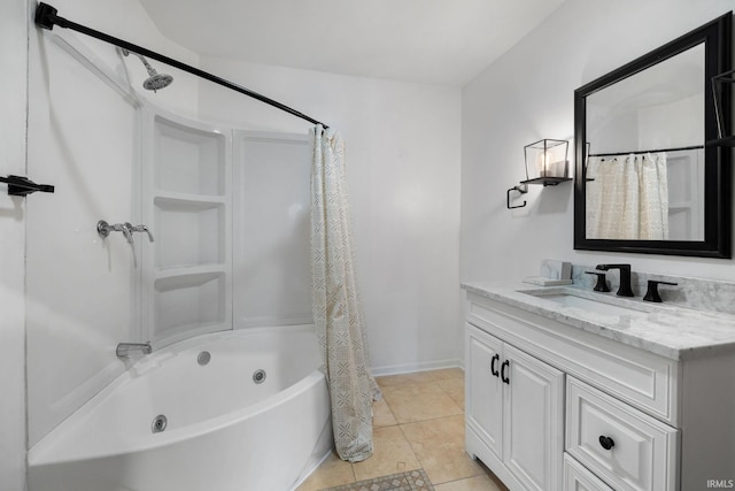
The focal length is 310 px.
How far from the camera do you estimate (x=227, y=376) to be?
2031 mm

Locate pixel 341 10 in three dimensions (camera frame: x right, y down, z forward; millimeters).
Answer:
(-149, -1353, 1811)

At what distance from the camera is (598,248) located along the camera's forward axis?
150cm

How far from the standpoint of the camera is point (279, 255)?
7.86 ft

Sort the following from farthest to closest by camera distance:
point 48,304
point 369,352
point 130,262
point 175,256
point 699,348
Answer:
1. point 369,352
2. point 175,256
3. point 130,262
4. point 48,304
5. point 699,348

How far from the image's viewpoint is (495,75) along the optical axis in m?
2.30

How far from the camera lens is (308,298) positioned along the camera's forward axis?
8.07 feet

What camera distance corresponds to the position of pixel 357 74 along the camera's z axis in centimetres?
250

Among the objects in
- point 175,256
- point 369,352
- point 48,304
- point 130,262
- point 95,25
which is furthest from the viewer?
point 369,352

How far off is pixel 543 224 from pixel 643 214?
0.55 metres

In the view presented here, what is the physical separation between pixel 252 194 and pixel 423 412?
6.37 ft

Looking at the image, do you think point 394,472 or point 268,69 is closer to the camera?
point 394,472

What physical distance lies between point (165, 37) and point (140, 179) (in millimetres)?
1034

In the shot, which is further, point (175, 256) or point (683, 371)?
point (175, 256)

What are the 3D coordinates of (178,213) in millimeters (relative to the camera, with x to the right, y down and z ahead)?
(-1271, -216, 2109)

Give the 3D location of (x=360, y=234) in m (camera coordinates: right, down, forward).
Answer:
(-0.06, -0.09, 2.55)

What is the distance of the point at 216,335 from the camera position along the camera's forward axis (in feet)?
7.09

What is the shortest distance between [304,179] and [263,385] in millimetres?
1498

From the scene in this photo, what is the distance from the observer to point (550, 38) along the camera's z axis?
1812 millimetres

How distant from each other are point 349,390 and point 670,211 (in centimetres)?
163

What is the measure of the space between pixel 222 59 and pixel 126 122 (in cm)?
100

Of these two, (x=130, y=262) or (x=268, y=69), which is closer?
(x=130, y=262)

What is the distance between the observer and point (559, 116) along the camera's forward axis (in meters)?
1.75
